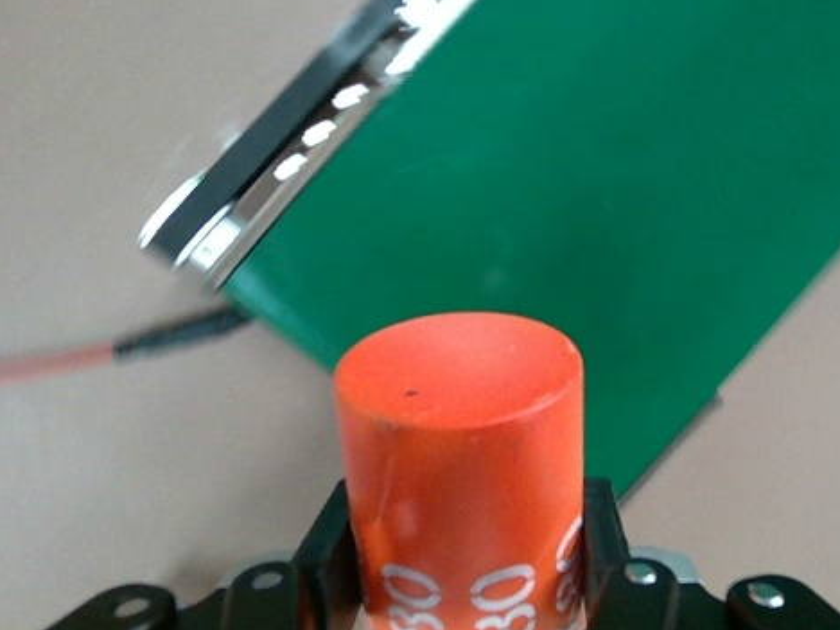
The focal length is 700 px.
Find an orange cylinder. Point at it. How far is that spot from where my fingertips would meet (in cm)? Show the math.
Where the fingertips would meet: pixel (475, 514), depth ≈ 16.4 cm
Orange cylinder: pixel (460, 476), depth ≈ 11.3 cm
Ahead = object depth − fingertip depth = 11.3 − 16.4 = -5.1 cm
Right of the fingertips ≈ 0.1 cm
Down from the fingertips ≈ -2.6 cm
Straight-line distance = √(ahead² + right² + down²) = √((-5.1)² + 0.1² + (-2.6)²) = 5.7 cm
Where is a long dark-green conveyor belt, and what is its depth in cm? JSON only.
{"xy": [727, 119], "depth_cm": 22.4}
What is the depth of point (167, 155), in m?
0.27
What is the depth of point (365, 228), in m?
0.22
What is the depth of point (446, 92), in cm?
21.0
